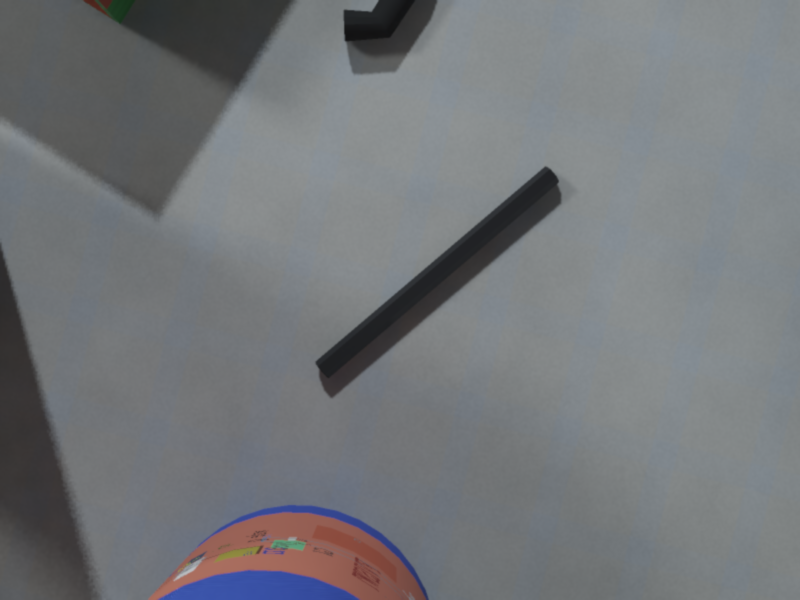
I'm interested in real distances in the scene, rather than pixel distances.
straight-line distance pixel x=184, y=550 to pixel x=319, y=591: 110mm
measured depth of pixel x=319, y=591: 248mm
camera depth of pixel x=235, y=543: 296mm
